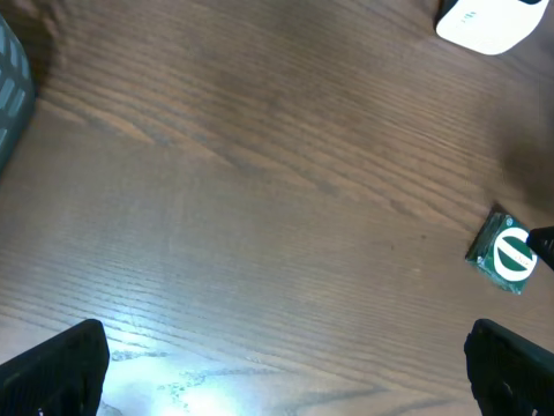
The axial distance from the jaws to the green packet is 10.3 in.
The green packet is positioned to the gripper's right.
